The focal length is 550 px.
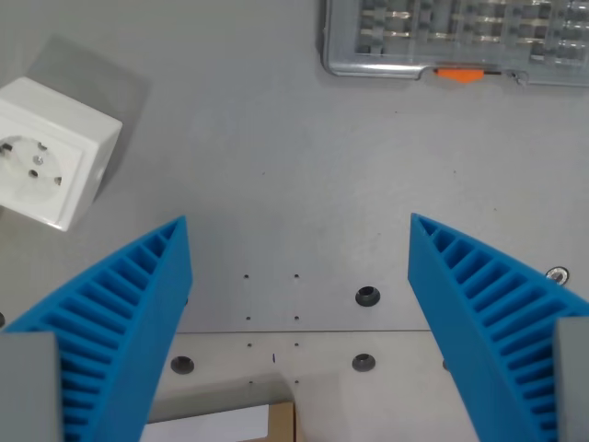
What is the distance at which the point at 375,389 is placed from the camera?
44.5 centimetres

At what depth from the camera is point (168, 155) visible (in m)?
0.358

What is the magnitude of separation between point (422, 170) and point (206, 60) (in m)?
0.153

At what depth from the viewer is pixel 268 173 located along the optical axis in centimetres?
36.4

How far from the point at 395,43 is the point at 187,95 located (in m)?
0.127

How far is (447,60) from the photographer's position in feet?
1.046

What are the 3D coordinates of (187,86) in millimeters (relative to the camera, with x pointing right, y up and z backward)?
(-67, 85, -339)

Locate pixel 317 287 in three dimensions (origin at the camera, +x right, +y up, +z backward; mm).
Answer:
(14, -44, -403)

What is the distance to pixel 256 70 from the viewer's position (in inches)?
13.22

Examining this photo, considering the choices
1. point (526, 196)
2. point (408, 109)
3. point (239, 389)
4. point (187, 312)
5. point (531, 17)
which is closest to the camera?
point (531, 17)

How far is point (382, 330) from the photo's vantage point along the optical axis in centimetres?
42.1

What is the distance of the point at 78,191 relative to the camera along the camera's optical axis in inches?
12.53

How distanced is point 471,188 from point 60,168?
0.834ft

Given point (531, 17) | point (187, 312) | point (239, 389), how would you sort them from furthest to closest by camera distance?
1. point (239, 389)
2. point (187, 312)
3. point (531, 17)

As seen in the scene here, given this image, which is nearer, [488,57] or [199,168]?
[488,57]

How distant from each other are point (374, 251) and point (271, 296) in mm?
81

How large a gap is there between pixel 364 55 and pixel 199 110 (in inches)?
4.17

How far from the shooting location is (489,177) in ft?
1.208

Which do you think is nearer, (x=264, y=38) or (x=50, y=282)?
(x=264, y=38)

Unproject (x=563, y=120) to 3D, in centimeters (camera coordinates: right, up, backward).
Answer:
(16.7, 6.7, -35.2)

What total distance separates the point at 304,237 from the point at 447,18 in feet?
0.536

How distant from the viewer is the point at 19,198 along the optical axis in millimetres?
319

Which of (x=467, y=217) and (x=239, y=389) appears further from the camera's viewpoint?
(x=239, y=389)
